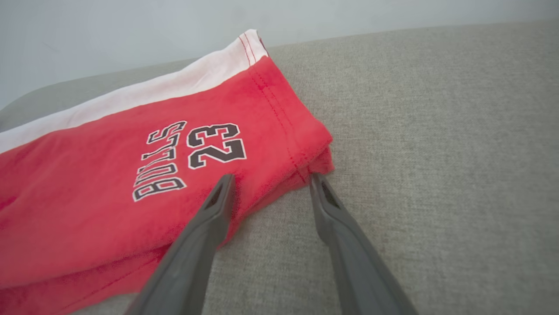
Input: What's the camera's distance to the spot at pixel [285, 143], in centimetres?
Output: around 11.8 centimetres
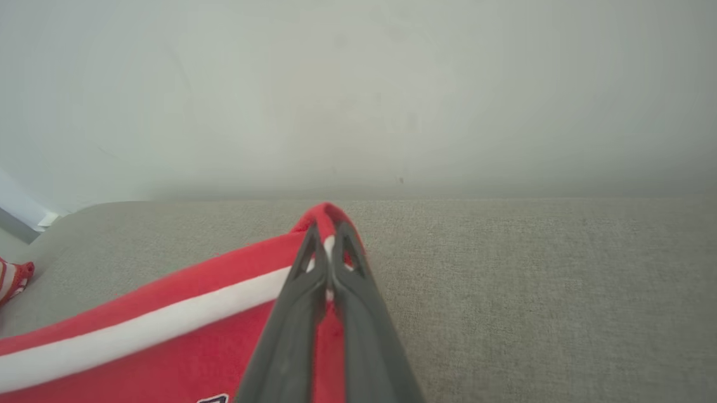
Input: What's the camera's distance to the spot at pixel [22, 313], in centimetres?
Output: around 29.7 centimetres
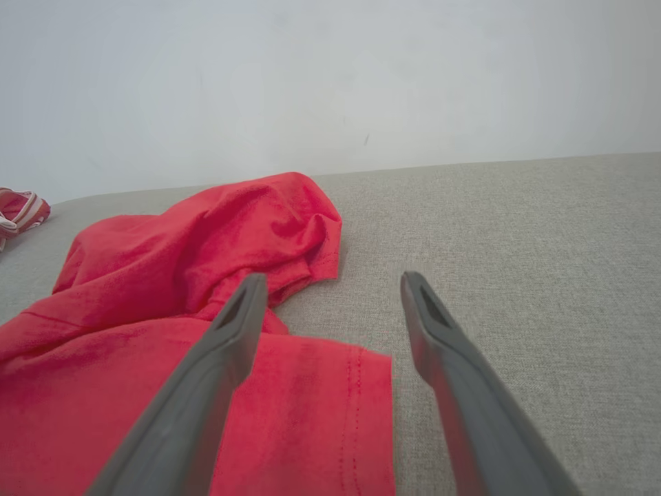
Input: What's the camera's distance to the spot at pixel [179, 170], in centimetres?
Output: around 69.8 centimetres
